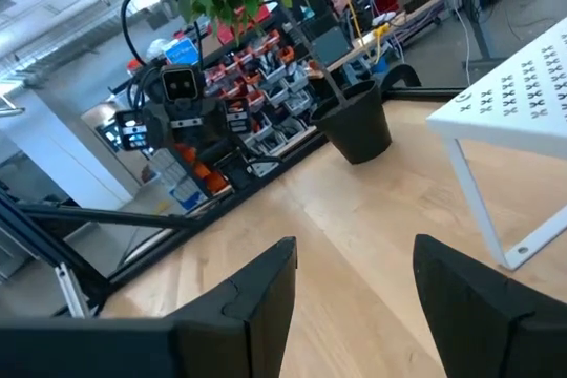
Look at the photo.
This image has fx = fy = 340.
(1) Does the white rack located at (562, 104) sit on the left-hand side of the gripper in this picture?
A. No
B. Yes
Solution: A
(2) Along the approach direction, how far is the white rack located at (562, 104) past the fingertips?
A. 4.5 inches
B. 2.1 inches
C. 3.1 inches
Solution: B
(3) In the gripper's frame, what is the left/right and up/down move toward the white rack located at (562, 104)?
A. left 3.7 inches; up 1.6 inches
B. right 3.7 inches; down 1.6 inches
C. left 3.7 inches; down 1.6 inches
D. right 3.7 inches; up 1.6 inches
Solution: D
